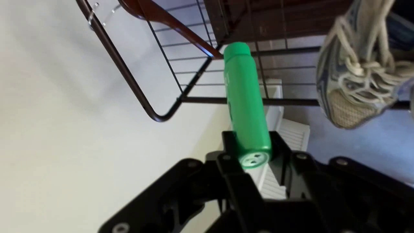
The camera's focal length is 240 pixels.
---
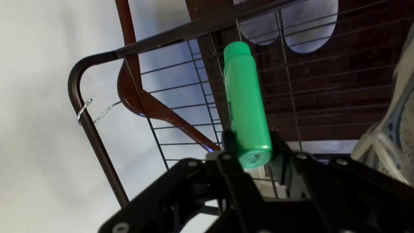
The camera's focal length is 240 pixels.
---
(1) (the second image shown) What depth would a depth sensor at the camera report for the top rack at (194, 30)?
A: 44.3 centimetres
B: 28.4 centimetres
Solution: B
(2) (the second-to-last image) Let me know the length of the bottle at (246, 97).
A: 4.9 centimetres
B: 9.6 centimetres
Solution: B
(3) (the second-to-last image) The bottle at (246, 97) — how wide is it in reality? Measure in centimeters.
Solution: 2.3 centimetres
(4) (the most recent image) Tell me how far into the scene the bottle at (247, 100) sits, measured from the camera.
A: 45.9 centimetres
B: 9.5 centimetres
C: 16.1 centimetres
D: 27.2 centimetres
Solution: C
